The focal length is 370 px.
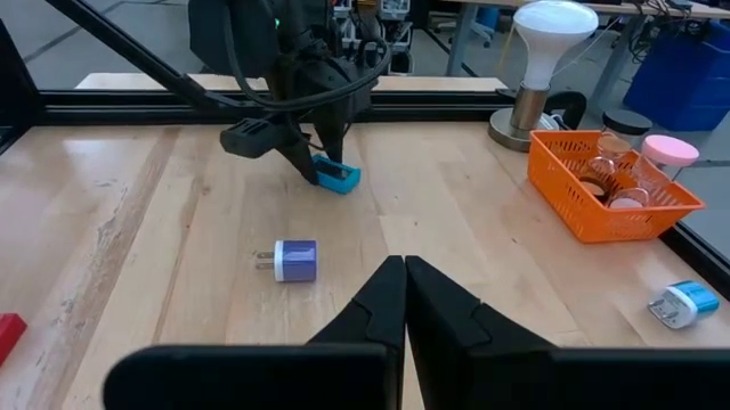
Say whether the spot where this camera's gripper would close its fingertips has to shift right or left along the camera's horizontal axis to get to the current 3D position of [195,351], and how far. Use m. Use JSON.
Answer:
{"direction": "left", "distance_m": 0.027}

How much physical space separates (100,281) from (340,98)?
0.25 meters

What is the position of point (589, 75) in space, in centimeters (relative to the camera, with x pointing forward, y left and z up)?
(311.7, -189.2, 111.3)

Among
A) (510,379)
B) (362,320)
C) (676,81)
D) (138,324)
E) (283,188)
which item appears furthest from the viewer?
(676,81)

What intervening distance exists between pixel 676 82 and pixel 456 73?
149.2cm

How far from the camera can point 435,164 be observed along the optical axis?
0.48 metres

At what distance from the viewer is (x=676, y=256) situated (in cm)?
37.7

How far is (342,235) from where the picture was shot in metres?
0.37

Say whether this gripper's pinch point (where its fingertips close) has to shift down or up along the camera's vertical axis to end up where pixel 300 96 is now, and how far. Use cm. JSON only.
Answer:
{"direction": "up", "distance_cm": 12.2}

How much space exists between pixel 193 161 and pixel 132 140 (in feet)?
0.32

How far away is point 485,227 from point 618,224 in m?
0.13

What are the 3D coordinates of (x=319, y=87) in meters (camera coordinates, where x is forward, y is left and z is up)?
(0.334, 0.042, 0.108)

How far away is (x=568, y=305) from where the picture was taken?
320 millimetres

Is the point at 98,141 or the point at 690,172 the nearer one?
the point at 98,141

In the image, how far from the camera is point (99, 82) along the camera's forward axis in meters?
0.58

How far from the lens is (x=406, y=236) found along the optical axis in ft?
1.22

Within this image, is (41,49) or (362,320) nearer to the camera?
(362,320)

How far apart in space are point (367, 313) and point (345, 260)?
0.28 meters

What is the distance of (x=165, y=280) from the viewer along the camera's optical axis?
0.31 metres

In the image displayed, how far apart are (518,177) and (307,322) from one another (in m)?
0.33

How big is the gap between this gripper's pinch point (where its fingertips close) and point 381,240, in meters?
0.26

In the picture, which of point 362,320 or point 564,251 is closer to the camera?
point 362,320

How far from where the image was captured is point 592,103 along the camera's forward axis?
267.4 cm

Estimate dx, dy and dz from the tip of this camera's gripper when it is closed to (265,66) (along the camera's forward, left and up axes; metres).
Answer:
(0.169, 0.087, 0.124)

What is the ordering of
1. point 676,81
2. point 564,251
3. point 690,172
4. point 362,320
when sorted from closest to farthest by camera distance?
point 362,320 < point 564,251 < point 690,172 < point 676,81

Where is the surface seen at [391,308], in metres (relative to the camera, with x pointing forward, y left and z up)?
(0.071, -0.005, -0.020)

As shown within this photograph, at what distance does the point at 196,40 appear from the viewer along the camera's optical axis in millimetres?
260
